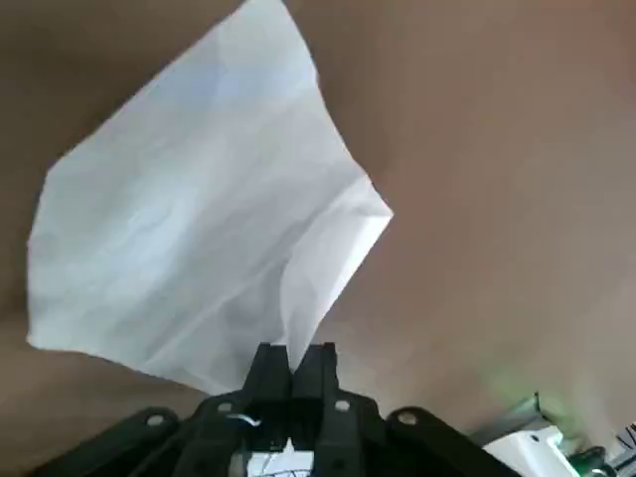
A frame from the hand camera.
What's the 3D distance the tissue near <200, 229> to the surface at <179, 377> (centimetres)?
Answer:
7.1 cm
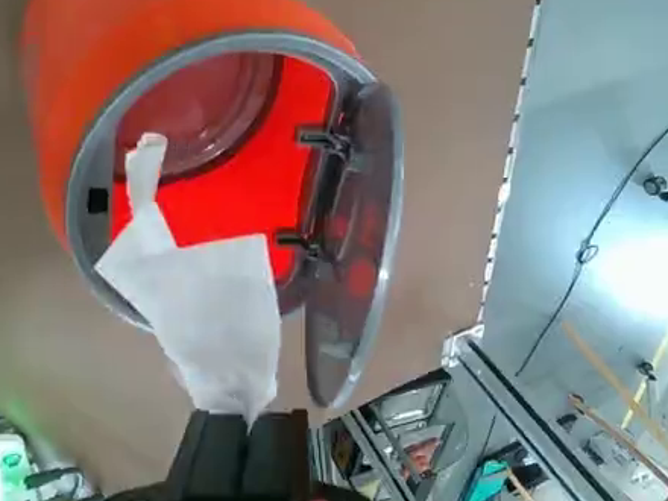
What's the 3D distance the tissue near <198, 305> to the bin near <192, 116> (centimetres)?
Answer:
31.8 cm
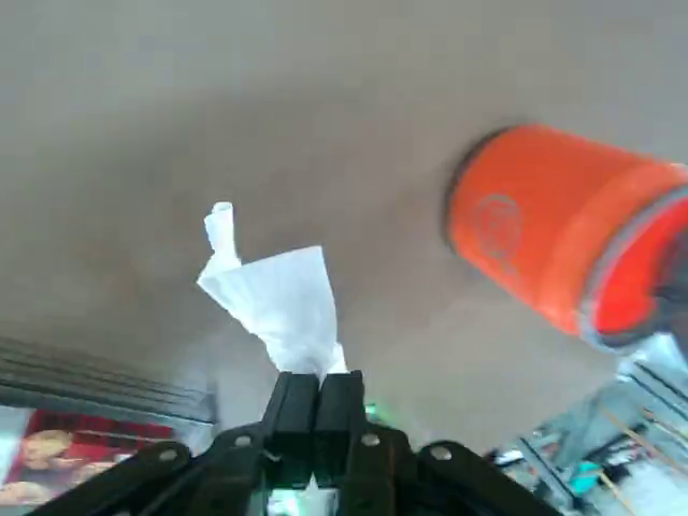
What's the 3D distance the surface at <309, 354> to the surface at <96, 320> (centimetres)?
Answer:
35.1 cm
